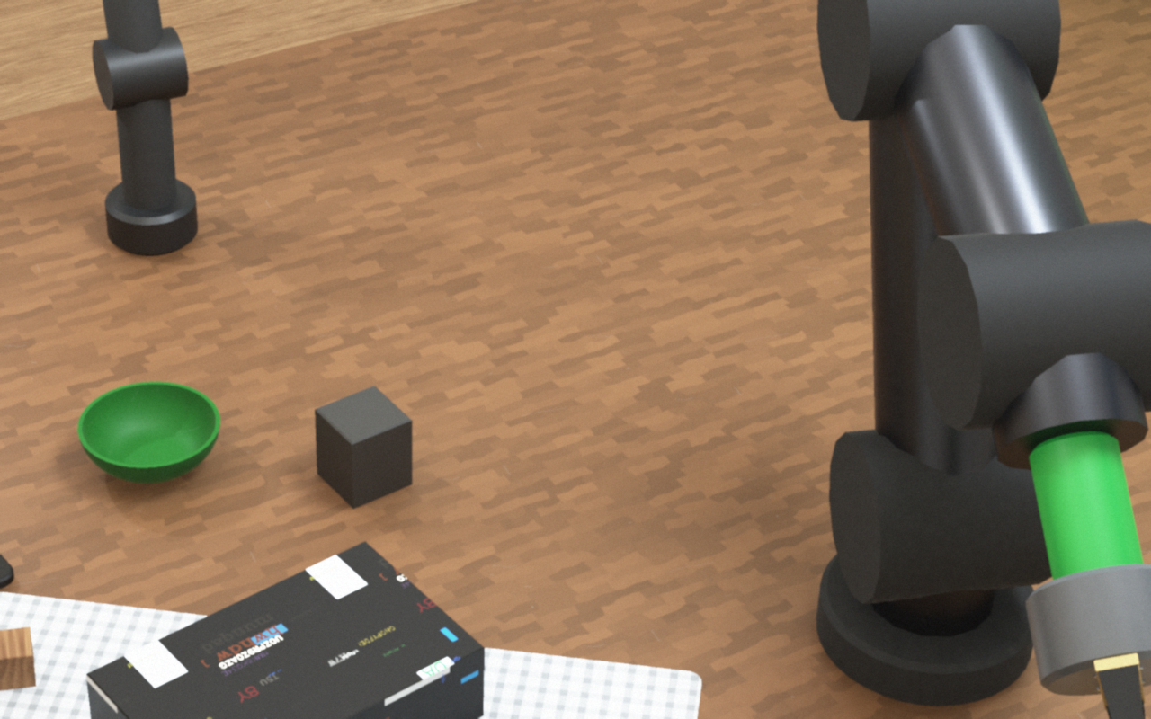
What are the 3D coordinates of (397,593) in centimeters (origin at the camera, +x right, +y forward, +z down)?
(-10.9, 155.7, 14.4)

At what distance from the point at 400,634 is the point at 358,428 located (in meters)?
0.20

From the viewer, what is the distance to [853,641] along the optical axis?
61.96 inches

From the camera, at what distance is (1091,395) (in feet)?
4.36

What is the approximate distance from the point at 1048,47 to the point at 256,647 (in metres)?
0.58

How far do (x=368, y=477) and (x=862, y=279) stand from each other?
46.1 cm

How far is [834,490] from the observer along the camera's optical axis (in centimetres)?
159.5

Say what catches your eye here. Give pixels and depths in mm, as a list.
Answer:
- block (363, 447): 1685 mm

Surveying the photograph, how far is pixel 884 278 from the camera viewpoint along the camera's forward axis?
1515 mm

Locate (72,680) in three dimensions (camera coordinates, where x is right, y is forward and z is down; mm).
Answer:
(-311, 1569, 199)

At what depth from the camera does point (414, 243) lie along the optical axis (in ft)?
6.48

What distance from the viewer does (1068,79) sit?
87.31 inches

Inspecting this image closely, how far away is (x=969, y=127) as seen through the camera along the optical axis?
141.1 cm

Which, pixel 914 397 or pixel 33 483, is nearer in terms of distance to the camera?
pixel 914 397

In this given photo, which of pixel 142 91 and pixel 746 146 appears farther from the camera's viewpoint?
pixel 746 146

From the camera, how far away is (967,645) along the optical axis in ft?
5.15

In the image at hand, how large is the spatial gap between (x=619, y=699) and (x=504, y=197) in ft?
1.90

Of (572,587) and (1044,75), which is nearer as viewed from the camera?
(1044,75)
